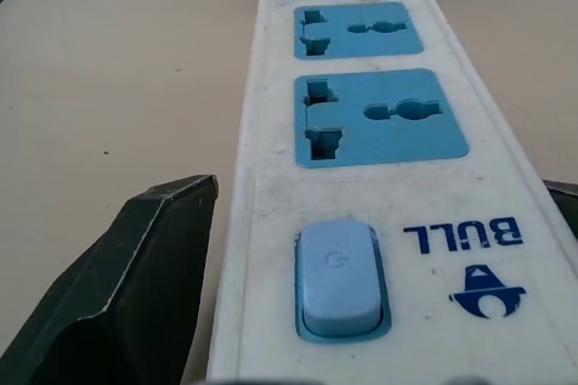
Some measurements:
[INFO] length (the pale blue switch): 0.7 in
[INFO] width of the pale blue switch: 0.4 in
[INFO] the power strip z-depth: 2.9 in
